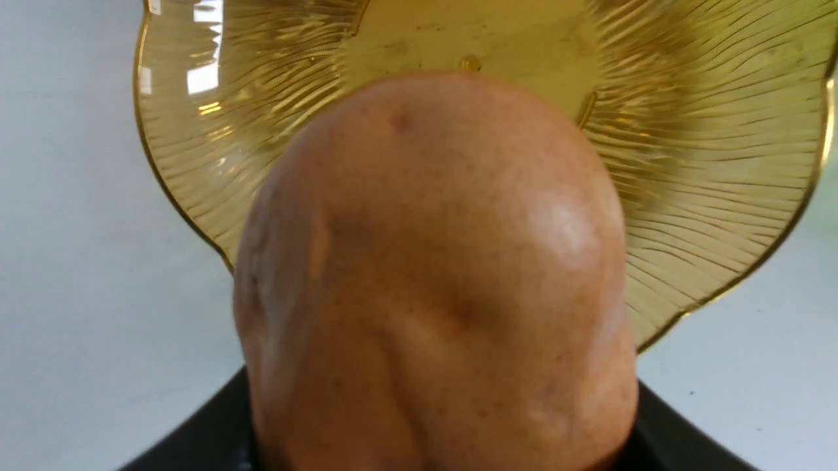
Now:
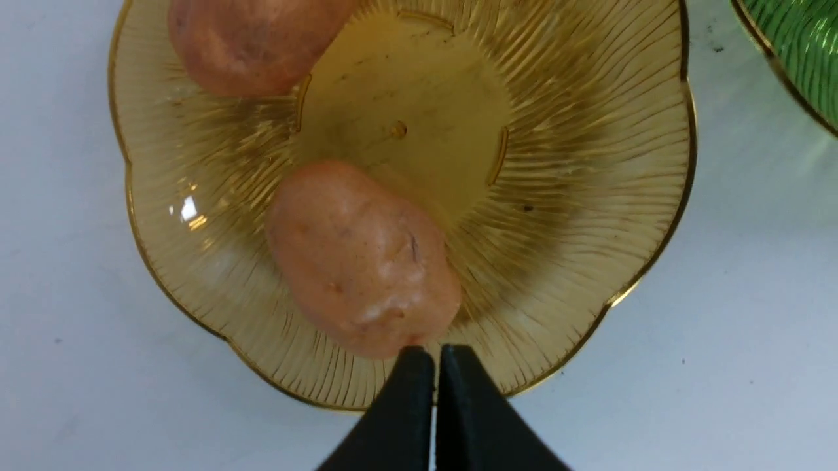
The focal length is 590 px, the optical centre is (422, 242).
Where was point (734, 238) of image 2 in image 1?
[801, 279]
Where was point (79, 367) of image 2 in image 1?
[17, 249]
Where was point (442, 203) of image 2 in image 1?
hidden
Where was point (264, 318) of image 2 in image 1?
hidden
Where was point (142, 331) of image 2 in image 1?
[104, 225]
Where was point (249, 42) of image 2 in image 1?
out of view
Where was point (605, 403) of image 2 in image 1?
hidden
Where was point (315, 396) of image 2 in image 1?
hidden
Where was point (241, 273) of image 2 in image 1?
[247, 182]
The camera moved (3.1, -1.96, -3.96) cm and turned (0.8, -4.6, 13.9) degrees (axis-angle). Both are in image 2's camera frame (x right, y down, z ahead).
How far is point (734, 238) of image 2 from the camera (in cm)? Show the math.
In image 1: (801, 279)
Lens distortion: small
Corrected for the turn = (801, 279) rotated by (-0.8, 4.6, -13.9) degrees = (870, 186)
Parallax in x = 870 - 734 = 136 px
Pixels from centre = 870 - 422 = 448 px
Depth = (focal length * move right - pixels from centre * move ahead) / parallax = (590 * 3.1 - 448 * (-3.96)) / 136 = (1829 - (-1774.08)) / 136 = 3603.08 / 136 = 26.5 cm
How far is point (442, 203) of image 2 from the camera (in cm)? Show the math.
In image 1: hidden, so can't triangulate
Depth by eye ~ 27.6 cm
